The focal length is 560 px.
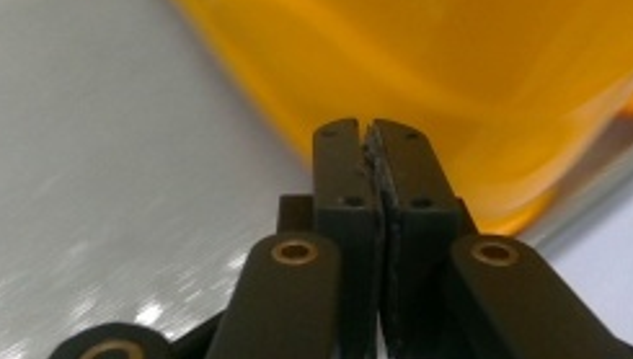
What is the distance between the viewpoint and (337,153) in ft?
0.350

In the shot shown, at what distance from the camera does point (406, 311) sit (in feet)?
0.291

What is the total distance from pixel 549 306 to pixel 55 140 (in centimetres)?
29.3

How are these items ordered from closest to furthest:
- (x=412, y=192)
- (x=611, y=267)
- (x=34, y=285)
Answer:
(x=412, y=192)
(x=34, y=285)
(x=611, y=267)

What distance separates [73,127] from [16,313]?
9.9cm

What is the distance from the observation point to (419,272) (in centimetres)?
8.7

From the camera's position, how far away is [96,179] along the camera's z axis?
303mm

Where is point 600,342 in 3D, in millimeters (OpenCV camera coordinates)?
(31, 18, 60)

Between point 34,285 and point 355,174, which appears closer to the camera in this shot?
point 355,174

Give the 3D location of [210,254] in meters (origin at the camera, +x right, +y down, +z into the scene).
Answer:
(-0.057, 0.040, 0.305)

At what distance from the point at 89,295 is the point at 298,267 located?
0.246 meters

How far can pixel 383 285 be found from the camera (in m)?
0.091

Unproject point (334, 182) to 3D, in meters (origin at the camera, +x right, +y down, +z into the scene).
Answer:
(0.003, 0.000, 0.095)

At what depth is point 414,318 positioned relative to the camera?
89 millimetres

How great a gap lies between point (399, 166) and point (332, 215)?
0.018 m

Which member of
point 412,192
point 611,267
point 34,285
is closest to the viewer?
point 412,192

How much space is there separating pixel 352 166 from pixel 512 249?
0.105ft

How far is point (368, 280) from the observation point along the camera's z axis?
88mm

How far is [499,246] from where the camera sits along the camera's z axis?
0.080m

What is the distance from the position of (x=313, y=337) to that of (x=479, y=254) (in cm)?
2.9

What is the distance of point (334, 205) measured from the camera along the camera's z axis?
0.087 meters

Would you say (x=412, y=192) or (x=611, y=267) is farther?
(x=611, y=267)

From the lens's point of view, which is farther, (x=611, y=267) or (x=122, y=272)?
(x=611, y=267)
